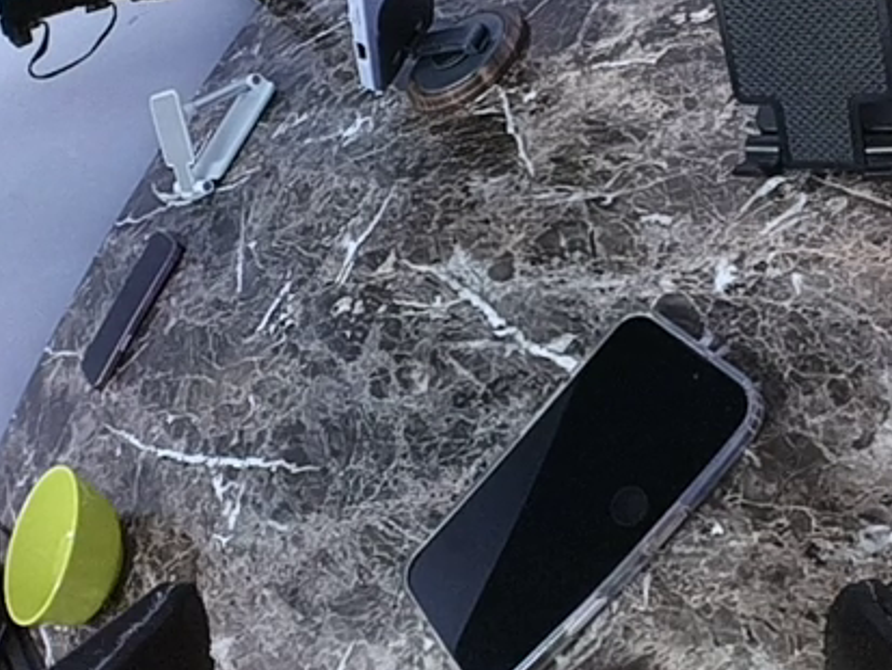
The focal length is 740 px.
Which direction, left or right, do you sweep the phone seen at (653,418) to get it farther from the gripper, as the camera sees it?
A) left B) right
B)
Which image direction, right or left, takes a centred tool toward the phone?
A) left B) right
B)
